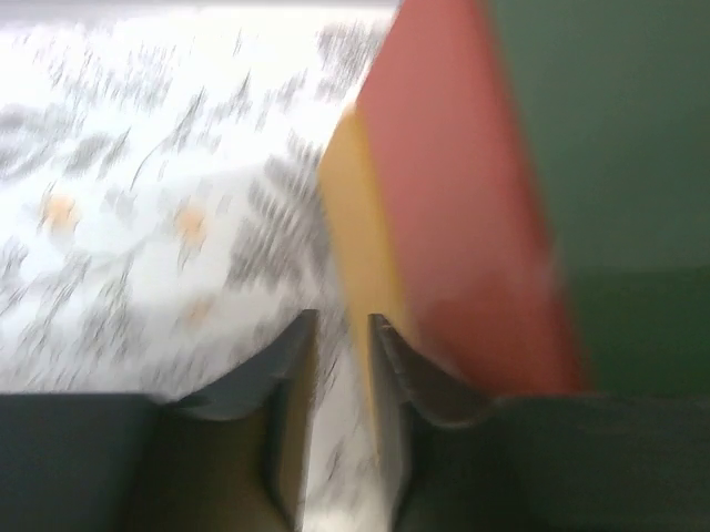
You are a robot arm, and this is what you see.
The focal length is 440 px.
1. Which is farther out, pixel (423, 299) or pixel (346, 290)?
Pixel (346, 290)
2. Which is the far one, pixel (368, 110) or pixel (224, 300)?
Pixel (224, 300)
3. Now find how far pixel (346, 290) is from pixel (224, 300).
60 mm
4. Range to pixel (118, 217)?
205 mm
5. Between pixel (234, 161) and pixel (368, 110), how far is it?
101 mm
